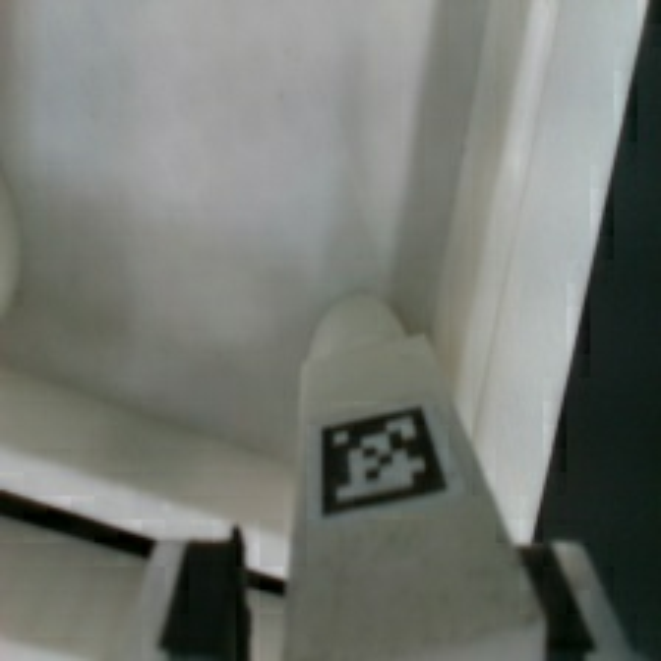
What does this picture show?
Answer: It shows a close view from a gripper of a pale, tapered piece bearing a black-and-white square code, above the corner of a white tray with a dark area to the right.
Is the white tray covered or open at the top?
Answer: Open at the top
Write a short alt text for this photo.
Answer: A gripper holds a pale object with a square black-and-white marker over a white tray.
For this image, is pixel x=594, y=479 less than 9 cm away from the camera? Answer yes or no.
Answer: No.
